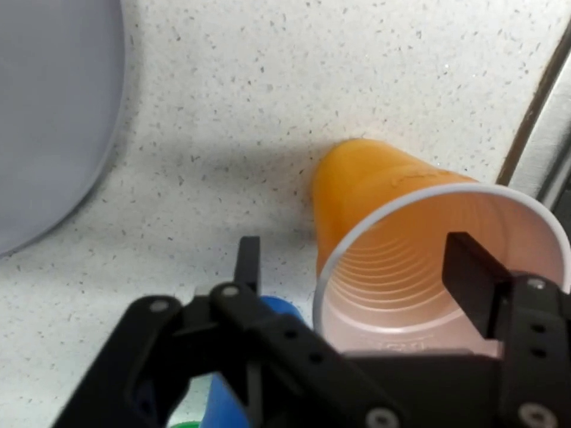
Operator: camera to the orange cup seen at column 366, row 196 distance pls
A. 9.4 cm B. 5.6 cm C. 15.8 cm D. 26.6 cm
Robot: C.
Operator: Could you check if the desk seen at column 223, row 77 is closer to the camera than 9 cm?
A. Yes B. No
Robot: B.
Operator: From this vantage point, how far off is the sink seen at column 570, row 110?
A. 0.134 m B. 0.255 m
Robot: B.
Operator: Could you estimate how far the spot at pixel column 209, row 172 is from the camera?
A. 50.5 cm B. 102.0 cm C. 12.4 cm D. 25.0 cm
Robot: D.
